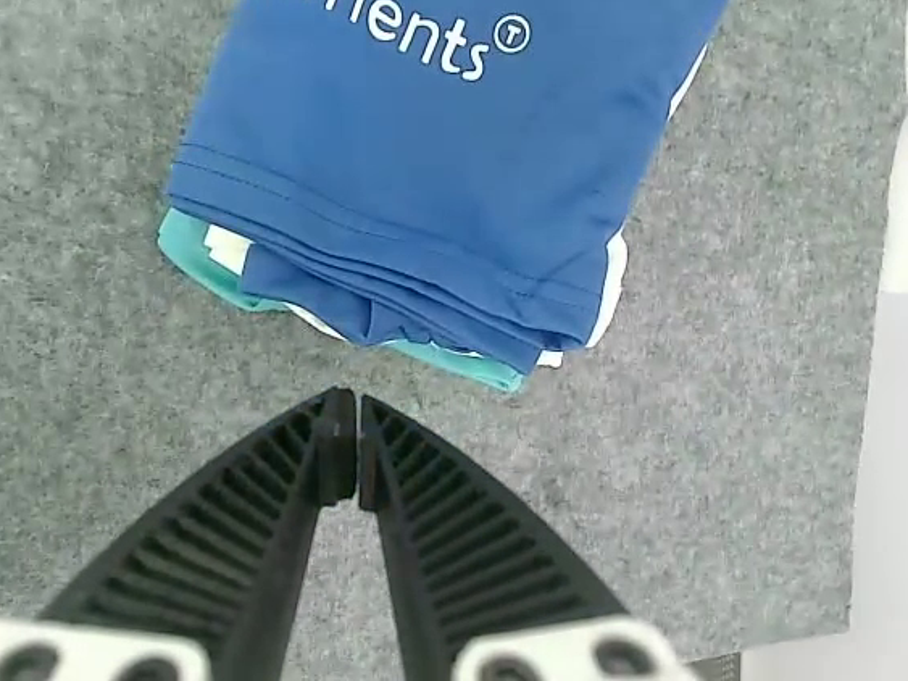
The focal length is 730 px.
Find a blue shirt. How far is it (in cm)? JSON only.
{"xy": [455, 100], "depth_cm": 24.6}
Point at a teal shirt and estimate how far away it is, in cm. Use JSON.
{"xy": [200, 254], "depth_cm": 25.2}
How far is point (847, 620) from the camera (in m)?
0.42
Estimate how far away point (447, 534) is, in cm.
9.7
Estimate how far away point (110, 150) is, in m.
0.26
